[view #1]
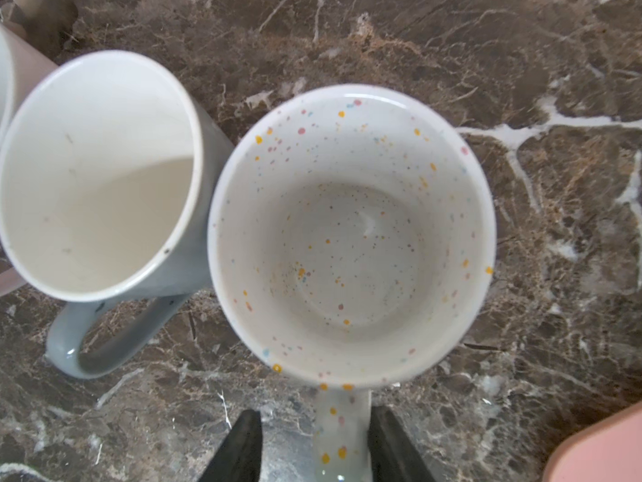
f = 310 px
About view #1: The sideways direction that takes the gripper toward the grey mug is left.
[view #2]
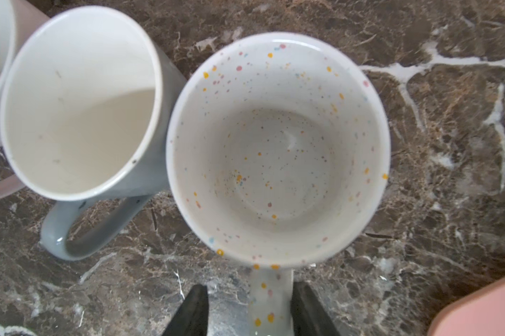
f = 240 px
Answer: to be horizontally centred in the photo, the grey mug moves right.
